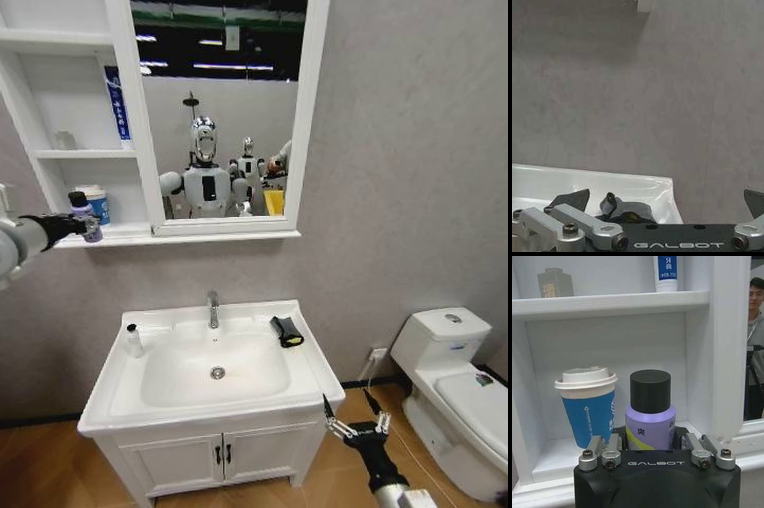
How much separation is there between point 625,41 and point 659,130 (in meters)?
0.21

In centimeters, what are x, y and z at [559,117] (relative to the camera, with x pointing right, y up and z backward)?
(-17.5, 2.0, -73.5)

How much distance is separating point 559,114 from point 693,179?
34.0 cm

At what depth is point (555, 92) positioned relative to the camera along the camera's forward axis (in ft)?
2.40

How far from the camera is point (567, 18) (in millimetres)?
718

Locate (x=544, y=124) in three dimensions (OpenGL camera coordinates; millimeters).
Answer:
(-207, 3, -736)

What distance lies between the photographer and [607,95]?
0.73 m

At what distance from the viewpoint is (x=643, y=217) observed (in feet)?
1.79

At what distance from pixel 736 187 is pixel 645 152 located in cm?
23.2

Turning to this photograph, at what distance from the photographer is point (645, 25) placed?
0.72 m

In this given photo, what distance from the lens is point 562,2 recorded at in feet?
2.34

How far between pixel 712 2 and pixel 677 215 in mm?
472

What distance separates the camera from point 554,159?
0.74 metres

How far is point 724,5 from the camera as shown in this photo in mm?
725

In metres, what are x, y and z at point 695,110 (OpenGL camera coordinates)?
(0.132, 0.036, -0.744)

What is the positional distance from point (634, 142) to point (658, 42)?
0.763 feet

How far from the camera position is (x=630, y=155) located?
74.8cm

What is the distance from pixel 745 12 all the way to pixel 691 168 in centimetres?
37.7
